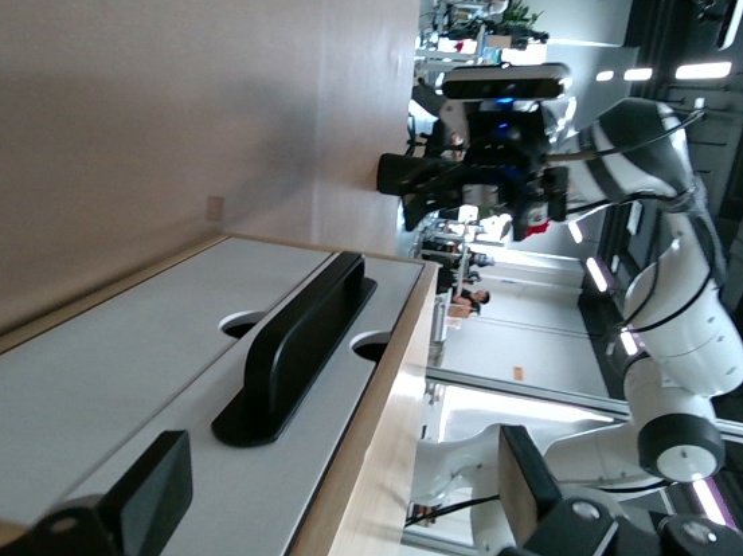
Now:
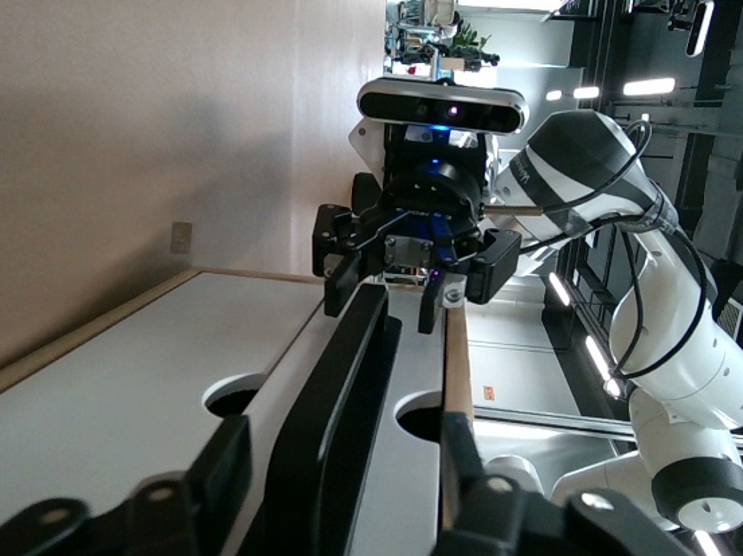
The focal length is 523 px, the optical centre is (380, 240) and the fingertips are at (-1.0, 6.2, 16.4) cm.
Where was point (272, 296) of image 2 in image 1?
[283, 258]
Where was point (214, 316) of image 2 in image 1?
[235, 271]
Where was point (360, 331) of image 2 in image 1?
[329, 282]
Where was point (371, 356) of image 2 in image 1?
[345, 304]
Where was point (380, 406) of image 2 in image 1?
[341, 337]
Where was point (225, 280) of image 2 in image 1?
[249, 244]
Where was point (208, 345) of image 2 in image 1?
[228, 292]
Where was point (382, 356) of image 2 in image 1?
[353, 305]
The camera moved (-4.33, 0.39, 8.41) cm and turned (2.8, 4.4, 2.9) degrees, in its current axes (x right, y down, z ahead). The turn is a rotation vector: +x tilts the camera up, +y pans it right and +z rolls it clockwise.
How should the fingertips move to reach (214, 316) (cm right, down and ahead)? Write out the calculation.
Same point in image 1: (235, 271)
Lens distortion: small
Without the rotation = (235, 271) rotated by (-2.8, -4.4, -2.9) degrees = (192, 306)
Disparity in x = 192 - 214 = -22 px
Pixels from centre = 192 - 380 = -188 px
Depth = (focal length × move right - pixels from centre × move ahead) / disparity = (523 × (-4.33) - (-188) × 8.41) / (-22) = (-2264.59 - (-1581.08)) / (-22) = -683.51 / (-22) = 31.1 cm
Right of the camera = (x - centre x) × depth / focal length = (214 - 380) × 31.1 / 523 = -9.9 cm
Down from the camera = (y - centre y) × depth / focal length = (316 - 240) × 31.1 / 523 = 4.5 cm
From the fingertips = (right, down, depth) - fingertips = (-9.9, 4.5, 31.1) - (-1.0, 6.2, 16.4) = (-8.9, -1.7, 14.7) cm
Between the fingers? no
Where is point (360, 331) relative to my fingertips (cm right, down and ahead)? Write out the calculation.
Same point in image 1: (329, 282)
Lens distortion: small
Without the rotation = (329, 282) rotated by (-2.8, -4.4, -2.9) degrees = (291, 312)
Disparity in x = 291 - 360 = -69 px
Pixels from centre = 291 - 380 = -89 px
Depth = (focal length × move right - pixels from centre × move ahead) / disparity = (523 × (-4.33) - (-89) × 8.41) / (-69) = (-2264.59 - (-748.49)) / (-69) = -1516.1 / (-69) = 22.0 cm
Right of the camera = (x - centre x) × depth / focal length = (360 - 380) × 22.0 / 523 = -0.8 cm
Down from the camera = (y - centre y) × depth / focal length = (331 - 240) × 22.0 / 523 = 3.8 cm
From the fingertips = (right, down, depth) - fingertips = (-0.8, 3.8, 22.0) - (-1.0, 6.2, 16.4) = (0.2, -2.4, 5.6) cm
Between the fingers? no
